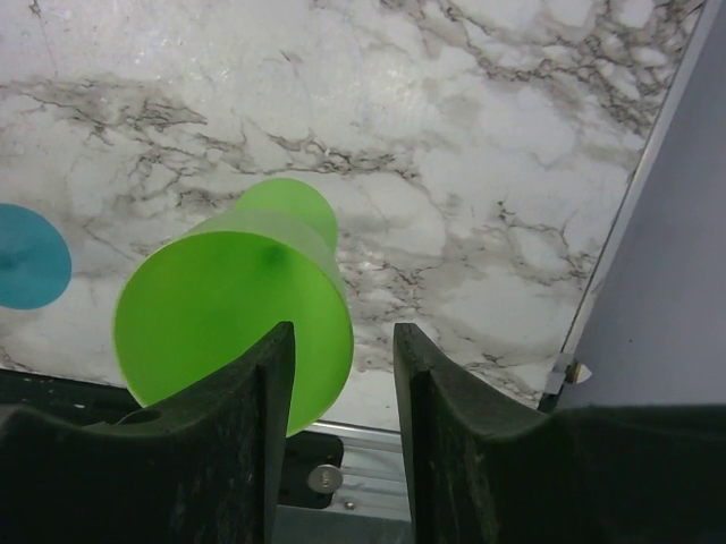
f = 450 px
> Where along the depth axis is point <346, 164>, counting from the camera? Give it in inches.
approx. 11.8 inches
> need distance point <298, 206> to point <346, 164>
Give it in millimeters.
approx. 43 millimeters
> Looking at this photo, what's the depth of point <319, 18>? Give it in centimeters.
approx. 26.9 centimeters
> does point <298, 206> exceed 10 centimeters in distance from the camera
yes
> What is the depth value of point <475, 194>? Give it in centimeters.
approx. 31.2 centimeters
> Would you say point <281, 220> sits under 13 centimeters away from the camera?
no
